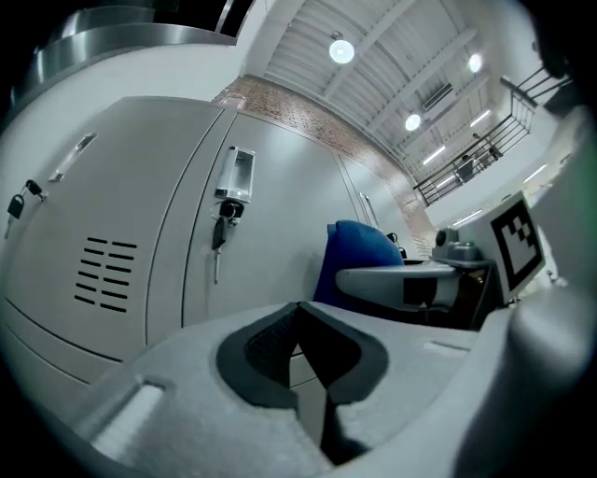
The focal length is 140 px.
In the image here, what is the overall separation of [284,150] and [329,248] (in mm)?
221

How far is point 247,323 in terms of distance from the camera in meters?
0.071

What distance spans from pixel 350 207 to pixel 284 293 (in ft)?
0.702

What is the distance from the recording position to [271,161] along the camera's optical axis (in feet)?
0.700

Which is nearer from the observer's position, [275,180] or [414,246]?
[275,180]

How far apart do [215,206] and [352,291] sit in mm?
159

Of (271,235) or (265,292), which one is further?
(271,235)

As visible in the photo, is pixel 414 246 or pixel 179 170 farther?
pixel 414 246

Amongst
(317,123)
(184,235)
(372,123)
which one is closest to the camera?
(184,235)

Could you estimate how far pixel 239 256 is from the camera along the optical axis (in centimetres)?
13.0

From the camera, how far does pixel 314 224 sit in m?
0.200

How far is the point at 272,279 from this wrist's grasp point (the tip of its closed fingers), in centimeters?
4.5

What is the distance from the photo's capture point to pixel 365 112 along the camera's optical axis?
9.509 ft

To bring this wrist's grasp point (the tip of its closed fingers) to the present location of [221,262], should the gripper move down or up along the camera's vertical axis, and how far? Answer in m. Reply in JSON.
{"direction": "up", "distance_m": 0.030}

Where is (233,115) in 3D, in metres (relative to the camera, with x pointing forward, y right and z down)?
(0.225, -0.136, -0.257)

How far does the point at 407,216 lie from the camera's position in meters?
1.995

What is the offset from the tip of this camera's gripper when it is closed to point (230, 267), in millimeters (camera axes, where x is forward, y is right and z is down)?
(12, -71, -26)

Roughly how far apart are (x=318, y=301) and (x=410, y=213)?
3.011 meters

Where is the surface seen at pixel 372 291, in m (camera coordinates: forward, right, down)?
(0.100, 0.059, 0.043)

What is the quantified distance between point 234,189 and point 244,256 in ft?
0.278

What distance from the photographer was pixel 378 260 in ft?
0.392

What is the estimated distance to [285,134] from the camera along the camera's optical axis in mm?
281

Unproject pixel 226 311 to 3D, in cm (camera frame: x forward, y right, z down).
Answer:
(10.4, -6.1, 6.3)

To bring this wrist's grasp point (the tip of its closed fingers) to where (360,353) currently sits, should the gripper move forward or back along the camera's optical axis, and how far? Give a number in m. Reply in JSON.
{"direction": "back", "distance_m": 0.061}

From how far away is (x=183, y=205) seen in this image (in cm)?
11.9

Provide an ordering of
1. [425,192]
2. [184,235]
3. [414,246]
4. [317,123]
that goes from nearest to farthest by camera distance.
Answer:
[184,235] → [414,246] → [317,123] → [425,192]

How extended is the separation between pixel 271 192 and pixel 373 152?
3644 mm
